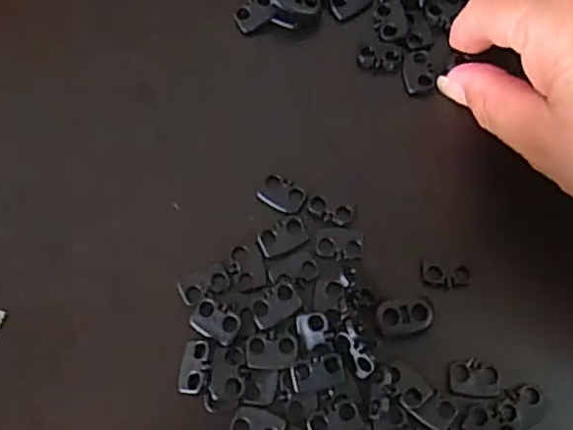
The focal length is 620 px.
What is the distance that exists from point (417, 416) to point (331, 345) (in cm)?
3.7

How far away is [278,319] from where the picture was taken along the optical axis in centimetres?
21.9

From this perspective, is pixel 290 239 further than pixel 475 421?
Yes

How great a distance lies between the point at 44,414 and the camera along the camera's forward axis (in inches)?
8.53

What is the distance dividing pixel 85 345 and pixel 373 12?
0.569 feet

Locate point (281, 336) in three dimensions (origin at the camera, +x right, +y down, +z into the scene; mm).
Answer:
(-2, 42, 217)

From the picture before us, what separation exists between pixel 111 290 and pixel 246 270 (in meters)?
0.05

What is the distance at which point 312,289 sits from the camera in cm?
22.4

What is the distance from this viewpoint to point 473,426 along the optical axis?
0.21 meters

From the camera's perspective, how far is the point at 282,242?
230 millimetres

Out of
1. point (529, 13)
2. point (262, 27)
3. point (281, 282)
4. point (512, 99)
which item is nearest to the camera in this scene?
point (529, 13)

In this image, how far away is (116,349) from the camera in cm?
23.2

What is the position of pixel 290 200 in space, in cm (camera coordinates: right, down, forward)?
(0.2, -0.5, 23.5)

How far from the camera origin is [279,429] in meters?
0.21

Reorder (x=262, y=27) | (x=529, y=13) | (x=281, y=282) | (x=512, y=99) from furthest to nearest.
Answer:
(x=262, y=27)
(x=281, y=282)
(x=512, y=99)
(x=529, y=13)

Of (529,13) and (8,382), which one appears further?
(8,382)

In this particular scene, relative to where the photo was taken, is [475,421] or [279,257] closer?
[475,421]

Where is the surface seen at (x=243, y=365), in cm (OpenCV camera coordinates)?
(-1.4, 5.1, 21.4)

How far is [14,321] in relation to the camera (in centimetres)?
22.8

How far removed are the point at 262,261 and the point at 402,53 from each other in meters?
0.10

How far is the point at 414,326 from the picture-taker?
216 millimetres

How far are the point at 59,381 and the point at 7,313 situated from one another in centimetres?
3.1
